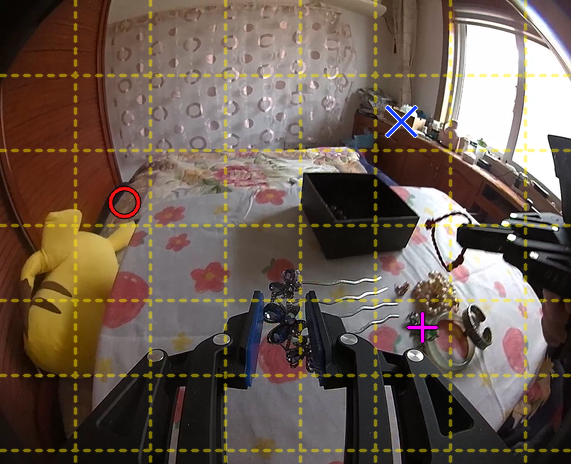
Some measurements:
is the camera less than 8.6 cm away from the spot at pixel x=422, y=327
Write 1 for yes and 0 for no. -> 0
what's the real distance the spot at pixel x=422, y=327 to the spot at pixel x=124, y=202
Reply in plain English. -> Taking depth into account, the spot at pixel x=422, y=327 and the spot at pixel x=124, y=202 are 104.7 cm apart.
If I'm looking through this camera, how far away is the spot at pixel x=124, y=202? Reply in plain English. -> Looking through the camera, the spot at pixel x=124, y=202 is about 75.2 cm away.
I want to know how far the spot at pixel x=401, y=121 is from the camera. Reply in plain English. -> The camera sees the spot at pixel x=401, y=121 at a depth of 145.9 cm.
